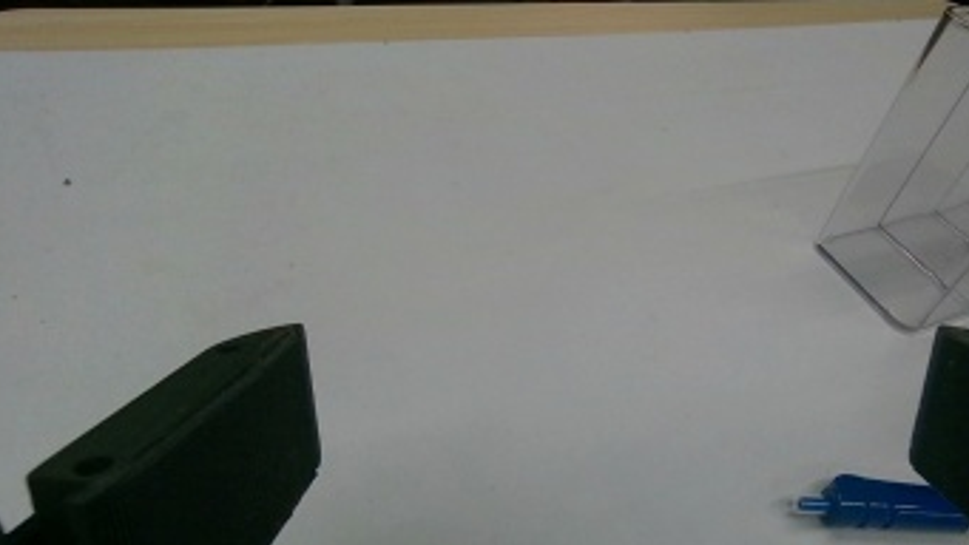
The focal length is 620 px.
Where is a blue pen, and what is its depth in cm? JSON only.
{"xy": [859, 503], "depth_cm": 18.4}
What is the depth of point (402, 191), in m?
0.260
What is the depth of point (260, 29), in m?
0.361
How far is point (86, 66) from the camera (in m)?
0.285
